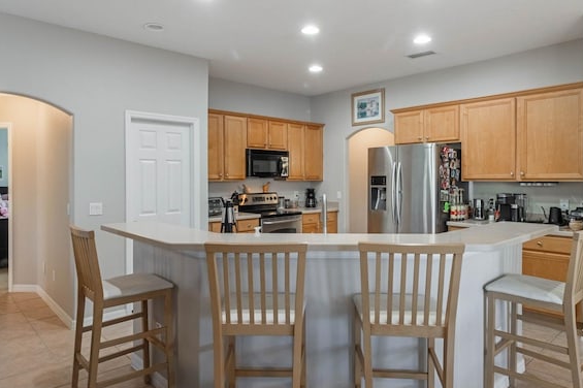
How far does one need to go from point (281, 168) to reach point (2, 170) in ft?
19.8

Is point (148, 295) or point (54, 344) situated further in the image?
point (54, 344)

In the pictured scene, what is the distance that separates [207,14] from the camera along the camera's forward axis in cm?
344

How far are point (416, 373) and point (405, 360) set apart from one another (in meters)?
0.11

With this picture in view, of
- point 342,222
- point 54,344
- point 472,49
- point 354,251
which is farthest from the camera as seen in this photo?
point 342,222

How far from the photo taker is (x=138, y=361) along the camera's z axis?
2955mm

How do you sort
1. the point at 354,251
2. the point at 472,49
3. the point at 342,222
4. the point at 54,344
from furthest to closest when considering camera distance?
the point at 342,222
the point at 472,49
the point at 54,344
the point at 354,251

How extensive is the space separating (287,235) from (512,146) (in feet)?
10.9

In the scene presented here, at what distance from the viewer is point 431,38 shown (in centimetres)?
400

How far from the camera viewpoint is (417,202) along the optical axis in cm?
475

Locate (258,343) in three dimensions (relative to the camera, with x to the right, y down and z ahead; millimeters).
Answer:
(-182, 823, 2209)

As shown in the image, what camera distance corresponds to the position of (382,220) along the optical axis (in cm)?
510

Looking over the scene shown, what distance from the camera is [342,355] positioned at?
7.19 feet

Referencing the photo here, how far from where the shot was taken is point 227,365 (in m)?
2.05

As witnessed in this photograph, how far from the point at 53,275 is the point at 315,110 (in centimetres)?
455

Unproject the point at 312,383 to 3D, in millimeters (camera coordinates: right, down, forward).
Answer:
(114, 1040, 2198)

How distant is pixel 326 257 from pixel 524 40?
138 inches

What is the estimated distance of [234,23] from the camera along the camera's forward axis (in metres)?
3.62

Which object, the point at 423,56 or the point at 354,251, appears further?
the point at 423,56

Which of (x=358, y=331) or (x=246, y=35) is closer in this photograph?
(x=358, y=331)

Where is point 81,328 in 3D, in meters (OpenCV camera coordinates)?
(-1.24, 0.79, 2.37)

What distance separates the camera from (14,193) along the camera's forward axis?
16.5 ft

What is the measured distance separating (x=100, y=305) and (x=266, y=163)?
3.97 m
